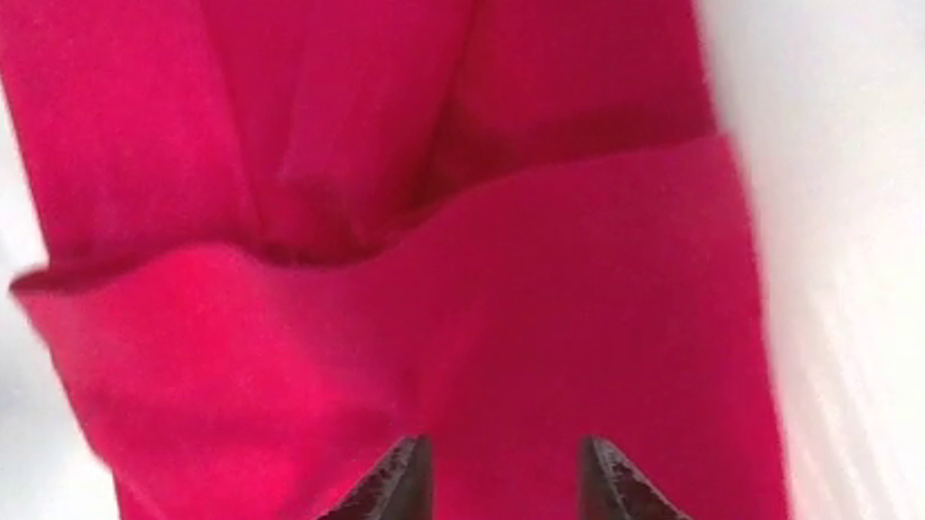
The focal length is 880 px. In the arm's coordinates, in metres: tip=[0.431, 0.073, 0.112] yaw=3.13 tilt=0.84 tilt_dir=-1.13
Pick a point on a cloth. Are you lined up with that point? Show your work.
Cloth: at (381, 167)
Going straight down, the gripper lands at: (653, 360)
Gap right in the picture ~ -0.071 m
Gap up in the picture ~ 0.051 m
Picture right, in the arm's axes = (cos(yaw), sin(yaw)) = (cos(3.13), sin(3.13)) = (-1.000, 0.012)
Picture up, in the arm's axes = (-sin(yaw), cos(yaw)) = (-0.012, -1.000)
Move = gap right * picture right + gap up * picture up = -0.071 * (-1.000, 0.012) + 0.051 * (-0.012, -1.000) = (0.070, -0.052) m
Goal = tip + move = (0.431, 0.073) + (0.070, -0.052) = (0.501, 0.021) m
Distance to move = sqrt(0.070**2 + (-0.052)**2) = 0.087 m
Lined up (within 0.02 m)? 0.087 >= 0.02, so no
